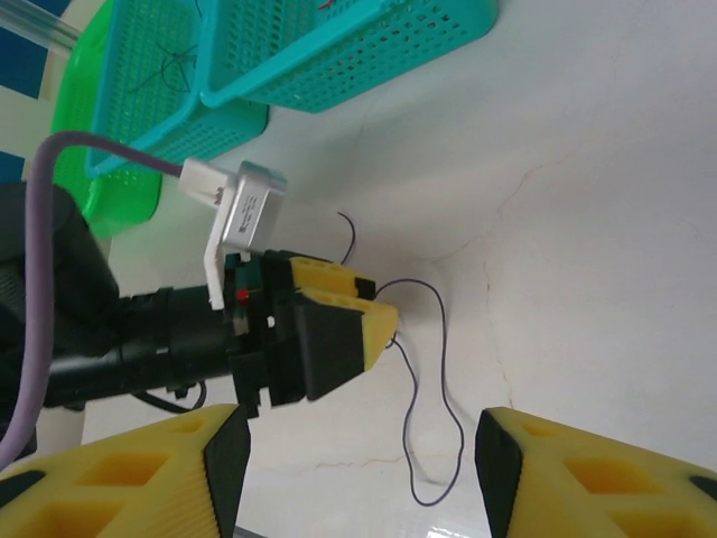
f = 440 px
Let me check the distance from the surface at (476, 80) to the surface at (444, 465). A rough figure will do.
My estimate is 27 cm.
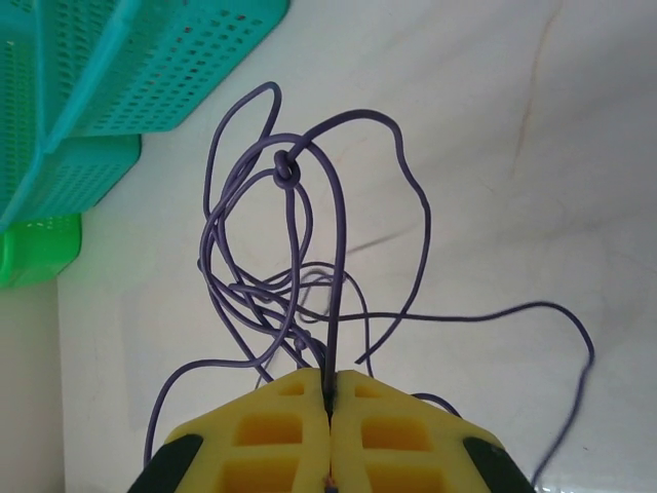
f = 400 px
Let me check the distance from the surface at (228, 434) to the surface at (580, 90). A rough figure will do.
My estimate is 17 cm.
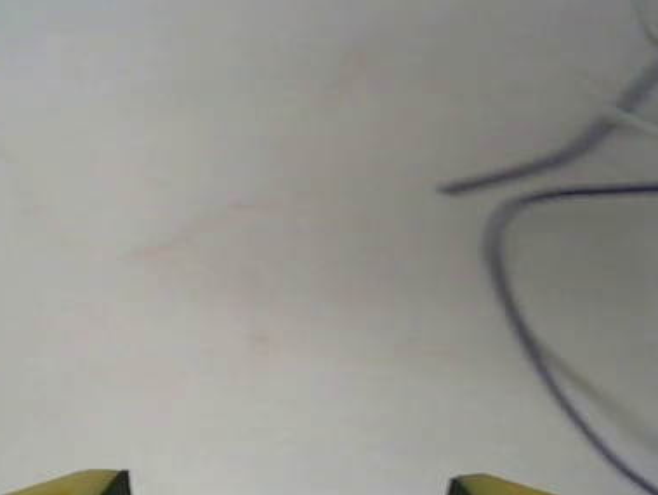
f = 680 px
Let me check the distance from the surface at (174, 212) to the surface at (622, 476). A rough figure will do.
My estimate is 13 cm.
